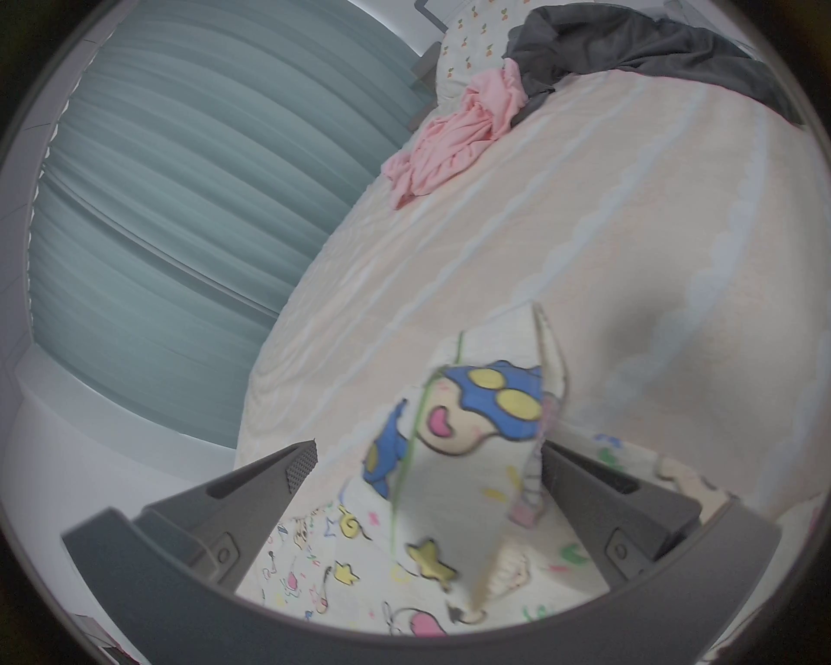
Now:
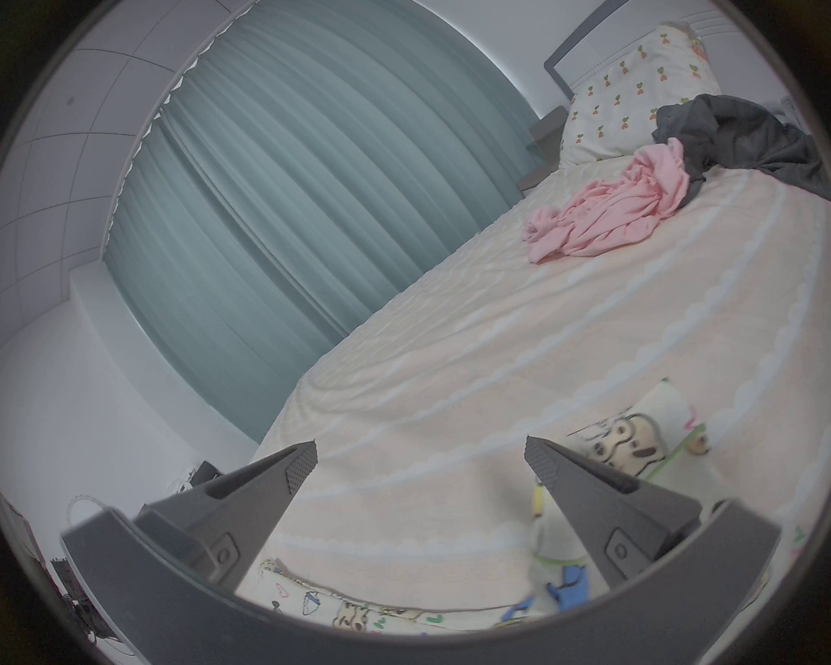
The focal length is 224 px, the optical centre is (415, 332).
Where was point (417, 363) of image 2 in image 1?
[318, 325]
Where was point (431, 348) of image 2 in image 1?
[326, 309]
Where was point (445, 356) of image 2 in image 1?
[333, 313]
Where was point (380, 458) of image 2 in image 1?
[301, 408]
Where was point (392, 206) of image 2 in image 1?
[285, 179]
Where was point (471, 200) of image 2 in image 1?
[362, 153]
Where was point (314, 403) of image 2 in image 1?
[262, 389]
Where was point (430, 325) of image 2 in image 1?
[327, 288]
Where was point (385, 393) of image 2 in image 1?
[301, 357]
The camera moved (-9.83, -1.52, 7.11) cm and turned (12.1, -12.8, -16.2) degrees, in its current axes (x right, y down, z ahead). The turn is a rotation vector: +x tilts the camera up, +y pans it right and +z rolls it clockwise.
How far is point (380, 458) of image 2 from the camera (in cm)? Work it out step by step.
Same point in image 1: (301, 408)
Lens distortion: too large to triangulate
Depth ≈ 25.3 cm
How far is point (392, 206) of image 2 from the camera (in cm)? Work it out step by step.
Same point in image 1: (285, 179)
Lens distortion: too large to triangulate
Depth ≈ 105.8 cm
